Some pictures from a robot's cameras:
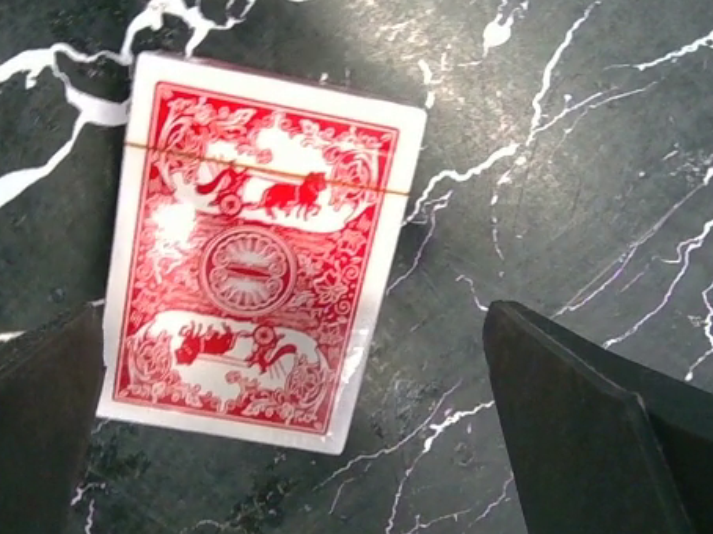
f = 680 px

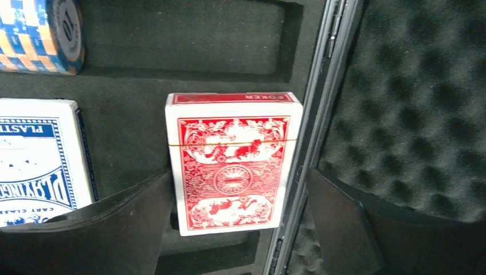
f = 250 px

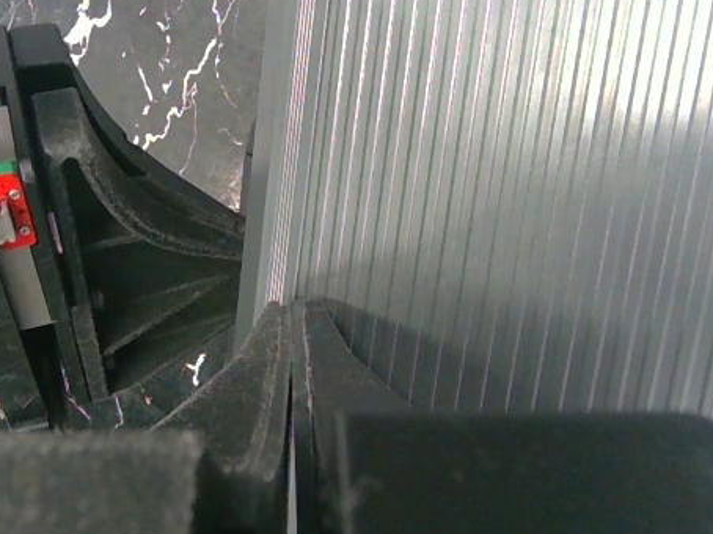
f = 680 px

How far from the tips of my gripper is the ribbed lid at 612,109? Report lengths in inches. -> about 3.0 inches
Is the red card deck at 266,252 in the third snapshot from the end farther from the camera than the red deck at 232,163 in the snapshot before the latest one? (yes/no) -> yes
